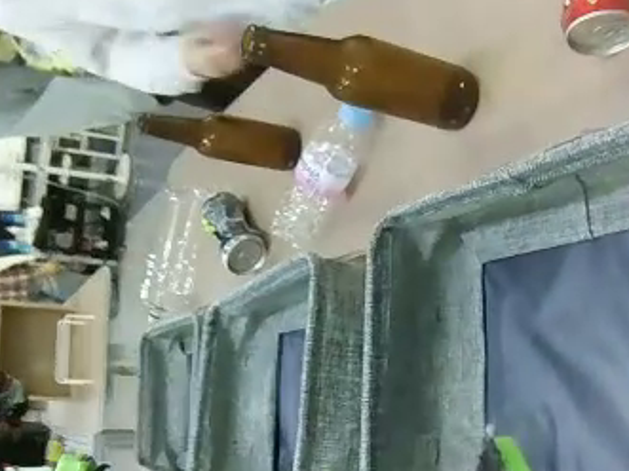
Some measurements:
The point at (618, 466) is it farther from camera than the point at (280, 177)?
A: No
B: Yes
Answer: A
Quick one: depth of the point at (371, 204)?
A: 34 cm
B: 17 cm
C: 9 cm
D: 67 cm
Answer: D
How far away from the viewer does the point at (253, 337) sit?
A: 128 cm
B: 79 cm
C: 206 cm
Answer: B
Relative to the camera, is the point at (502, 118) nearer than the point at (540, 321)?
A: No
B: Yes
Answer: A
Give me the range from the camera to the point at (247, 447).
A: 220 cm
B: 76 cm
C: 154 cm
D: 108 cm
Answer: B
